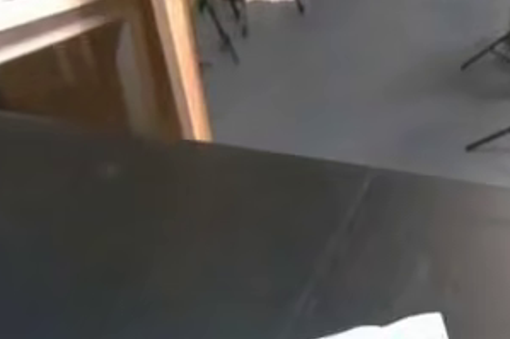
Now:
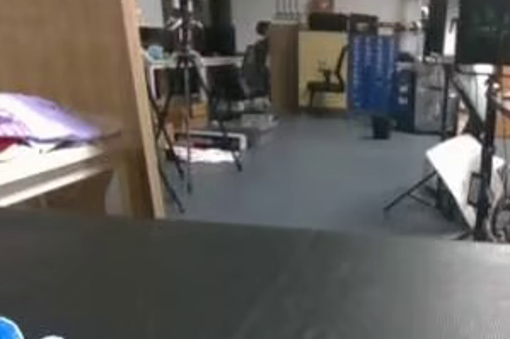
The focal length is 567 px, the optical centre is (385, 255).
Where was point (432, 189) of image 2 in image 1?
out of view
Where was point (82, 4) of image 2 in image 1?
out of view
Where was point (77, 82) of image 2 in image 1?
out of view
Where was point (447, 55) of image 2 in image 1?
out of view
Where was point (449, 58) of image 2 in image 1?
out of view
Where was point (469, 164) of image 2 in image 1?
out of view
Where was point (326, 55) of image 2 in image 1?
out of view
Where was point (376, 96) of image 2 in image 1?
out of view
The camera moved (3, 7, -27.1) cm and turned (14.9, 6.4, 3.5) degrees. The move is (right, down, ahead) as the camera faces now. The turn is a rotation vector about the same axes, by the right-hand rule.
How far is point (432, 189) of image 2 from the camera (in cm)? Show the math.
Match in image 1: out of view, so can't triangulate
Estimated depth ≈ 386.8 cm
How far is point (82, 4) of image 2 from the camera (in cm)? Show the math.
Match in image 1: out of view, so can't triangulate
Estimated depth ≈ 136.1 cm
